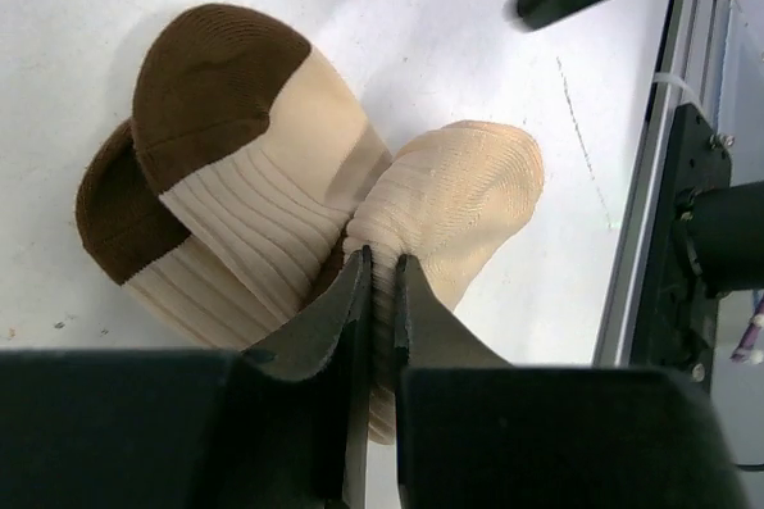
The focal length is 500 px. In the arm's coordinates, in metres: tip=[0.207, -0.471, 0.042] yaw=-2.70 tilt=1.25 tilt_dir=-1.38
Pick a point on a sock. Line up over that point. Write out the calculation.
Sock: at (260, 150)
Spot straight below the gripper: (338, 275)
Error right in the image: about -0.035 m
Error up in the image: about 0.034 m
Image right, in the arm's axes = (cos(yaw), sin(yaw)) = (cos(-2.70), sin(-2.70)) = (-0.904, -0.427)
Image up, in the arm's axes = (-sin(yaw), cos(yaw)) = (0.427, -0.904)
Move = error right * image right + error up * image up = -0.035 * (-0.904, -0.427) + 0.034 * (0.427, -0.904) = (0.046, -0.016) m
New position = tip + move = (0.207, -0.471) + (0.046, -0.016) = (0.253, -0.487) m
Length of the move = sqrt(0.046^2 + (-0.016)^2) = 0.049 m
Lined up to begin with (within 0.02 m)? 0.049 >= 0.02, so no
